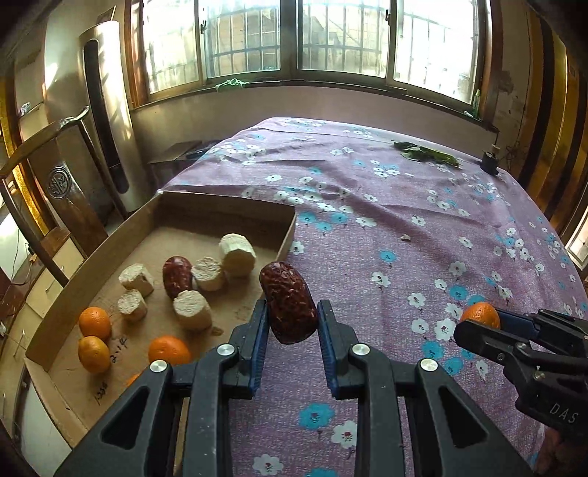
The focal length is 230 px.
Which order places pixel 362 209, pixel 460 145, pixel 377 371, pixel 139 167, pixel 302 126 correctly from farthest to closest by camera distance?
pixel 139 167, pixel 460 145, pixel 302 126, pixel 362 209, pixel 377 371

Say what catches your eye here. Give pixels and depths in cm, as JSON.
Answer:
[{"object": "red date", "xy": [288, 301], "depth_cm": 10.7}, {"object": "cardboard box", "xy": [221, 205], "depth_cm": 26.4}]

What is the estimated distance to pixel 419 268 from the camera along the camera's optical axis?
0.746ft

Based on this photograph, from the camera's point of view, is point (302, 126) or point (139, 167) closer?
point (302, 126)

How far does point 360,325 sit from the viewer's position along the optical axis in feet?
0.598

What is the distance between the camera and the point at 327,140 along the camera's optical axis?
1.682ft

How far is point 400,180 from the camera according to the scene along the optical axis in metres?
0.372

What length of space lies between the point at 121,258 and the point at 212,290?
0.482 feet

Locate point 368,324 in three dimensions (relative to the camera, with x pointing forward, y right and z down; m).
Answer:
(0.181, 0.065, 0.067)

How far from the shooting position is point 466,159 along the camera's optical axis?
0.520 meters

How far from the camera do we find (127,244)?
0.764ft

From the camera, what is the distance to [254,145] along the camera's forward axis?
1.591ft

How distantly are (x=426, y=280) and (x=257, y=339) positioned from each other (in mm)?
202

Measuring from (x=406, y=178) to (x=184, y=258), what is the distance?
395 millimetres

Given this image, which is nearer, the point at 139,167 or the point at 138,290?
the point at 138,290

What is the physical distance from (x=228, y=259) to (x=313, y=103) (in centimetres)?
127.7

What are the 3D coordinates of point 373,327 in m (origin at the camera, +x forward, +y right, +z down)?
(0.178, 0.068, 0.068)

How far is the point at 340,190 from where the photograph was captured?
32.1 centimetres
